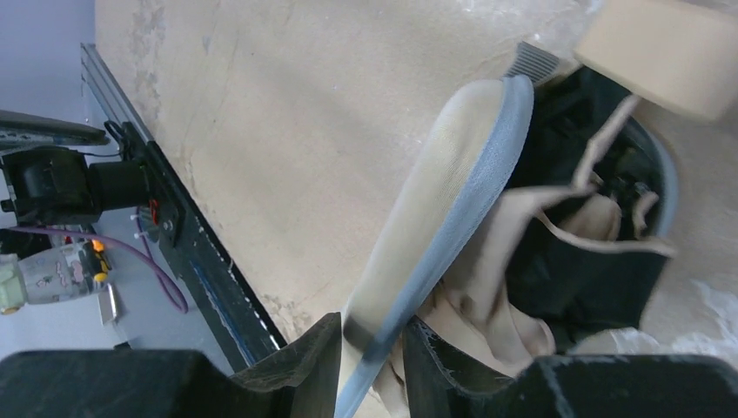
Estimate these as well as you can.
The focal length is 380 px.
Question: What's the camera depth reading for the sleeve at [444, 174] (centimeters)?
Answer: around 10.8 centimetres

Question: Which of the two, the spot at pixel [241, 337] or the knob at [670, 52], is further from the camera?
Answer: the spot at pixel [241, 337]

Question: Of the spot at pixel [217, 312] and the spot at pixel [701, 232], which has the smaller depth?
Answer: the spot at pixel [701, 232]

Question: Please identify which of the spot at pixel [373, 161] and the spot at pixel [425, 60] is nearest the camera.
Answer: the spot at pixel [425, 60]

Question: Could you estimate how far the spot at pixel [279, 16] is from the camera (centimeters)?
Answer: around 28.6 centimetres

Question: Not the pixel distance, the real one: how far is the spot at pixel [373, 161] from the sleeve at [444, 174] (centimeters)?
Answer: around 14.5 centimetres

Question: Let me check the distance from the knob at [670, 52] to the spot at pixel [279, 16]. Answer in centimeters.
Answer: around 26.2 centimetres

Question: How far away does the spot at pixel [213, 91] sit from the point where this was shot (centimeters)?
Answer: around 37.5 centimetres

